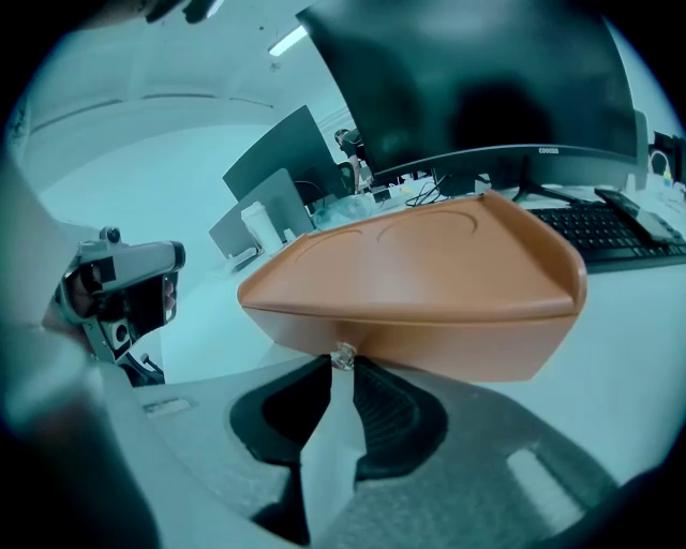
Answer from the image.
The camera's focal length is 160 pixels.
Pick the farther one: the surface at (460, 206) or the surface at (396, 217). The surface at (396, 217)
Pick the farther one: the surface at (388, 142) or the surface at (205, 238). The surface at (205, 238)
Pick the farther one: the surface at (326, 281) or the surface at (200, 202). The surface at (200, 202)
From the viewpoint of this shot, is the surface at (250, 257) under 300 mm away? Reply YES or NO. NO
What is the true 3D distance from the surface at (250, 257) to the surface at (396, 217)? 740 mm
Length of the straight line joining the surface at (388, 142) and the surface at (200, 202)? 2215 mm
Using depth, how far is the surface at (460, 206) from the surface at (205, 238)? 2170 mm
